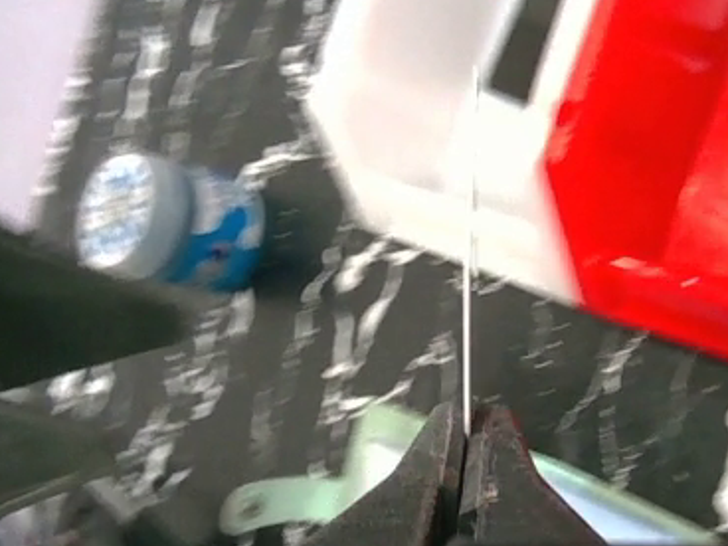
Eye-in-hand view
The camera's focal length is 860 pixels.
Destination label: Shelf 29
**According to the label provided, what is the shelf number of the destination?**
Shelf 29

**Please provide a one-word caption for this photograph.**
Manipulation

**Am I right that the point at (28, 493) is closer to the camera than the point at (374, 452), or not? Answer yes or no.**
yes

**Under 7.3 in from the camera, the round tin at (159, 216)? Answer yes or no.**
no

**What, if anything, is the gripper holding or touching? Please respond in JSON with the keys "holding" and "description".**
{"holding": true, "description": "a thin, straight, light-coloured rod or needle-like object"}

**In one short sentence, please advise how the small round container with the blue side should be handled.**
Grasp it gently around its sides so that it does not roll away.

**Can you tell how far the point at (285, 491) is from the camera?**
Relative to the camera, the point at (285, 491) sits at a depth of 17.1 in.

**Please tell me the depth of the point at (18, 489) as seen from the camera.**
The camera's distance to the point at (18, 489) comes out to 9.3 in.

